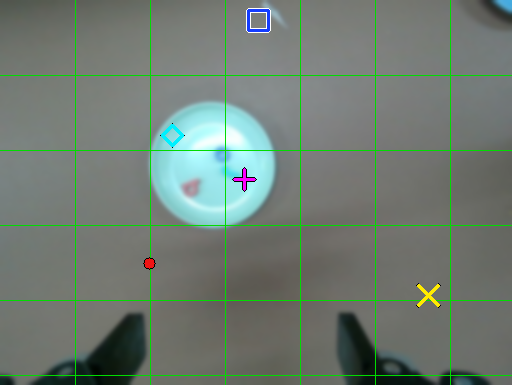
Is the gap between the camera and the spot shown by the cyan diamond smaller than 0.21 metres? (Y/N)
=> N
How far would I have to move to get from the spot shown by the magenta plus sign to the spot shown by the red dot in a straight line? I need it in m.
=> roughly 0.219 metres
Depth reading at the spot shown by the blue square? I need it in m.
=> roughly 0.524 metres
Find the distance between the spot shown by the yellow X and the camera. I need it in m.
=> roughly 0.563 metres
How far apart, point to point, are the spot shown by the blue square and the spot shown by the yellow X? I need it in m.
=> roughly 0.545 metres
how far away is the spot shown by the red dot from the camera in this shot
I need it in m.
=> roughly 0.563 metres
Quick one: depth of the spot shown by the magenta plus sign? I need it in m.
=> roughly 0.540 metres
